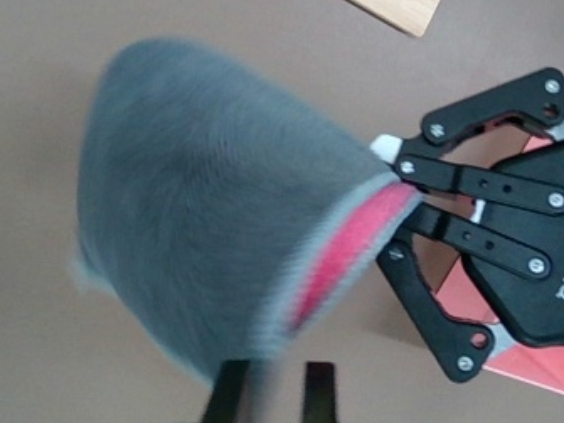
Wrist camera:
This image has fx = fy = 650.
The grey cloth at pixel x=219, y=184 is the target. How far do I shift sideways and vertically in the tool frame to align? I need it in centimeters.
It's 1.8cm left and 5.2cm up in the gripper's frame.
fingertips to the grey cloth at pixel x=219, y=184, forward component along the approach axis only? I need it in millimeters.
That'd be 22mm.
